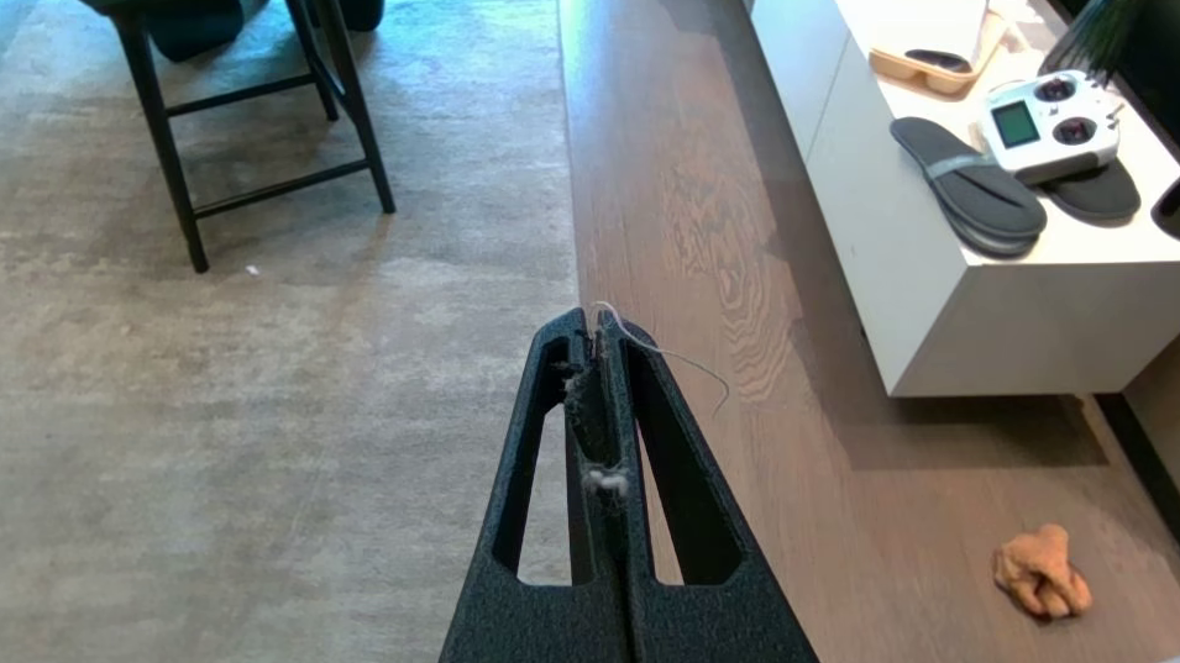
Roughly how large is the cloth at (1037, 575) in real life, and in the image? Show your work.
Real span ≈ 12.4 cm
Edge pixels: (1021, 534), (1055, 618)
Span in the image = √((1055 − 1021)² + (618 − 534)²) = 91 px
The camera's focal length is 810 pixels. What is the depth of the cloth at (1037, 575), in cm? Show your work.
Depth = focal length × real span ÷ span in the image = 810 × 12.4 ÷ 91 = 110.4 cm
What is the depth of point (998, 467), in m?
1.33
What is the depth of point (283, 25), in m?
2.15
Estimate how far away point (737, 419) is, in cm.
138.7
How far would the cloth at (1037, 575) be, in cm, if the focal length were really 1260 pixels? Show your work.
Depth = focal length × real span ÷ span in the image = 1260 × 12.4 ÷ 91 = 171.7 cm
